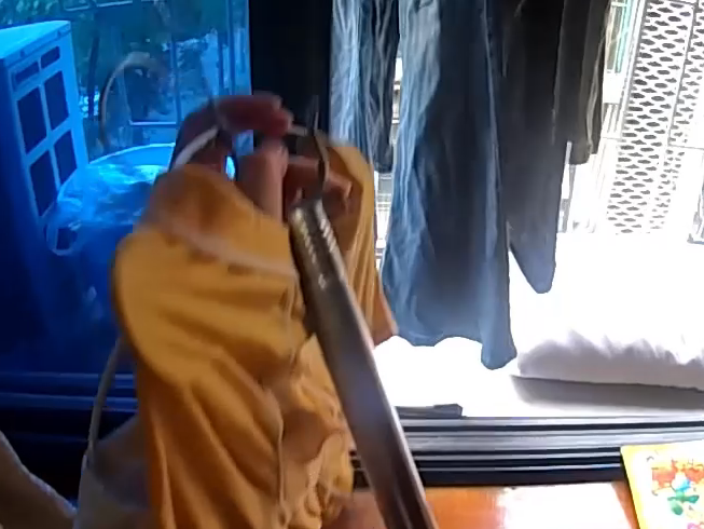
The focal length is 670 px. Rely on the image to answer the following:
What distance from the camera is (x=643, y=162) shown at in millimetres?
8171

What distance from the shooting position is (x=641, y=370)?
3.135 ft

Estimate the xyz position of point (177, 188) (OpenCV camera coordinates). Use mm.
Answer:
(-61, -27, 227)

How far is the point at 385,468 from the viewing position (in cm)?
32.4

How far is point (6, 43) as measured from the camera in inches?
34.32

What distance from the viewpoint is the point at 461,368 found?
38.89 inches

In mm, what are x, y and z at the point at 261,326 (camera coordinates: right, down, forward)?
(-38, 25, 276)

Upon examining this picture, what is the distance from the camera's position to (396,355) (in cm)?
97.9

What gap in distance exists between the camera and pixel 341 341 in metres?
0.321

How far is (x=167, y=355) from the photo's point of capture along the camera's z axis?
0.206 m

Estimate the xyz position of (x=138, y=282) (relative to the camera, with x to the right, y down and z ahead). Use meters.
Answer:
(-0.067, 0.005, 0.202)

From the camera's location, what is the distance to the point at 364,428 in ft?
1.058
